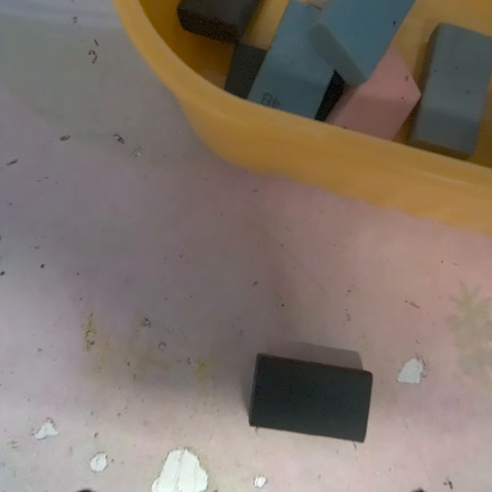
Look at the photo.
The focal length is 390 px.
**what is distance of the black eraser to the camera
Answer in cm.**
14.5 cm

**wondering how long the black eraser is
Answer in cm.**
4.4 cm

